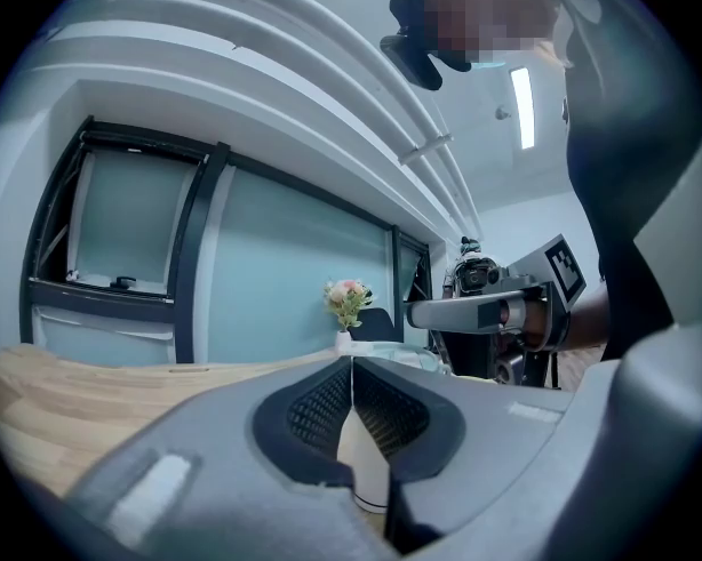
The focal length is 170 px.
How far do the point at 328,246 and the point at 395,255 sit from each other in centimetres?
81.2

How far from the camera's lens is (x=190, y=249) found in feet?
1.914

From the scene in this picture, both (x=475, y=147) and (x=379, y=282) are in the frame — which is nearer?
(x=379, y=282)

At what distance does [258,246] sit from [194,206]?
40.0 centimetres

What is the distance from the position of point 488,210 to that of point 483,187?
1.549 feet

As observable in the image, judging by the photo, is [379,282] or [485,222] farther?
[485,222]

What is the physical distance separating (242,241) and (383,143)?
3.569 feet

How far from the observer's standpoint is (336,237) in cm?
133.0

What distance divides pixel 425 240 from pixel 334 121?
1858 millimetres

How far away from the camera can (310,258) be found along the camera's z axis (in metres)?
1.147

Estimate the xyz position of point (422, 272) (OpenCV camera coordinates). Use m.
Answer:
(1.051, -0.114, 2.428)

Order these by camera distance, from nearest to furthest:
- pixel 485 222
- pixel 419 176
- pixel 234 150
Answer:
pixel 234 150 → pixel 419 176 → pixel 485 222

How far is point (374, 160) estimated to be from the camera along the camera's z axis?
3.693ft

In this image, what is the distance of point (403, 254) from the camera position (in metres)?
2.171

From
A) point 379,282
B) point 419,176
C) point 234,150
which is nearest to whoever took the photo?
point 234,150

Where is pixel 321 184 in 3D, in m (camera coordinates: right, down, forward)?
(-0.210, -0.695, 1.135)

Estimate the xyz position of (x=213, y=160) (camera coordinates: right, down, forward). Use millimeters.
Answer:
(-718, -622, 636)

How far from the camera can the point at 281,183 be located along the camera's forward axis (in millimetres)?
1014

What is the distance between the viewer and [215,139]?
24.36 inches

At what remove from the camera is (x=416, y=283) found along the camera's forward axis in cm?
246.8

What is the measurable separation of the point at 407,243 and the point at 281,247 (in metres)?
1.583

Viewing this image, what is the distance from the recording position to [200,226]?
0.617 meters

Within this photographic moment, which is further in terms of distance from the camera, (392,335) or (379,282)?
(379,282)
